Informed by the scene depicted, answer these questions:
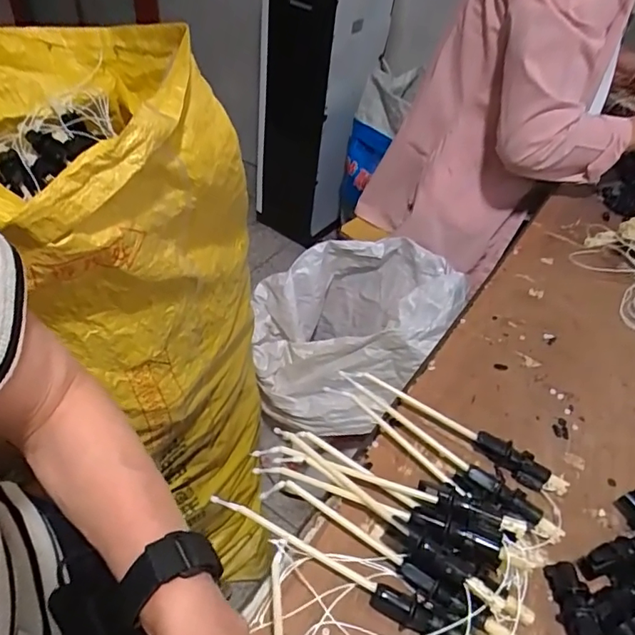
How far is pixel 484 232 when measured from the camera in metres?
0.886

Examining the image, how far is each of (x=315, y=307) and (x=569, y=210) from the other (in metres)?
0.447

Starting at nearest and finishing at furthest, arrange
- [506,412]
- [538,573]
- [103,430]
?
[103,430] < [538,573] < [506,412]

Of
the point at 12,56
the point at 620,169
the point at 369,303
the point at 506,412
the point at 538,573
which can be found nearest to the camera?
the point at 538,573

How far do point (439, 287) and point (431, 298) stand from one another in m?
0.024

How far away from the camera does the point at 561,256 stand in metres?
0.732

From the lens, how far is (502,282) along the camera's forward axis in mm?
681

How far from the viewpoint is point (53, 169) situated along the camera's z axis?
56.2 centimetres

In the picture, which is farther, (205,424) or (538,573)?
(205,424)

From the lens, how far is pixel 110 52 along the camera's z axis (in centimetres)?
63.5

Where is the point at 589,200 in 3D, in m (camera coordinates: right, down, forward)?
(0.414, -0.178, 0.837)

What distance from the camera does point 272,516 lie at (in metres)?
1.106

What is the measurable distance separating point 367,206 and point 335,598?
805 mm

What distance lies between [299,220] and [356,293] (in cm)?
74.7

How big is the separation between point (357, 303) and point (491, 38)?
1.598ft

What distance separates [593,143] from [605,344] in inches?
11.94

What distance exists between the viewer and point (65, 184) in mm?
352

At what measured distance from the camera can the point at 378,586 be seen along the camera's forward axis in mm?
380

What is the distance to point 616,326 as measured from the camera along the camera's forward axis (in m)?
0.640

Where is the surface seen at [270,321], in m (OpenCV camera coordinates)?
(-0.090, 0.008, 0.993)

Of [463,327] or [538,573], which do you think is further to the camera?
[463,327]

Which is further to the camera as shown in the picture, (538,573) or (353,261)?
(353,261)

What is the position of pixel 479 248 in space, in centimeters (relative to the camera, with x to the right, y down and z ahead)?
(26.8, -11.3, 89.7)
